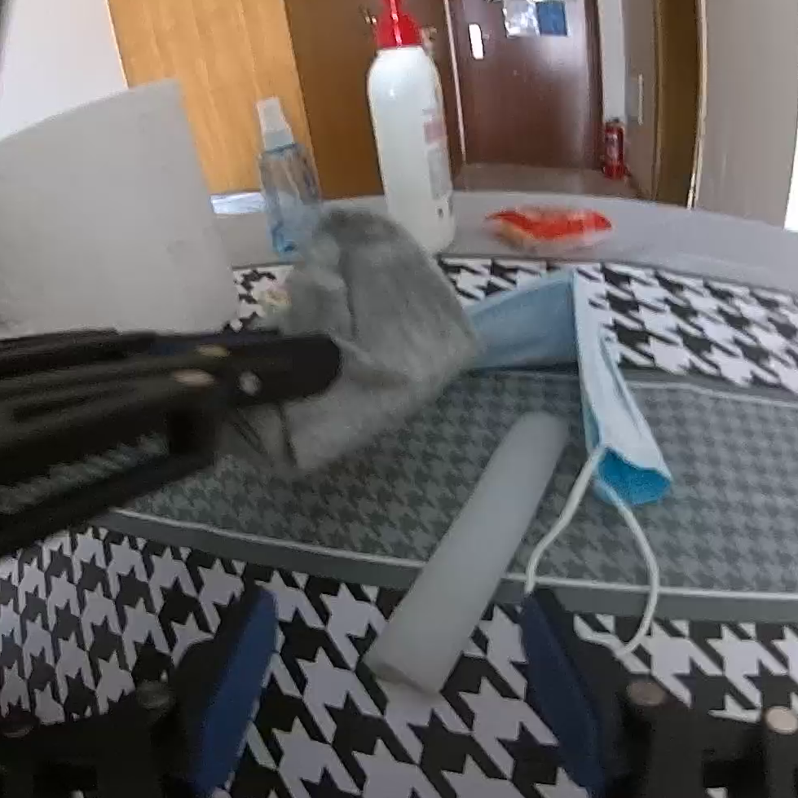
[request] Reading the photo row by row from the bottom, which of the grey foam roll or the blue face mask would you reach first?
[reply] the grey foam roll
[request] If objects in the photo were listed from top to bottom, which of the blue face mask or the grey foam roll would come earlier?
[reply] the blue face mask
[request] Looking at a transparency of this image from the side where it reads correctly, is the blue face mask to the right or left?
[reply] right
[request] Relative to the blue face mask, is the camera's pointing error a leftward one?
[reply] yes
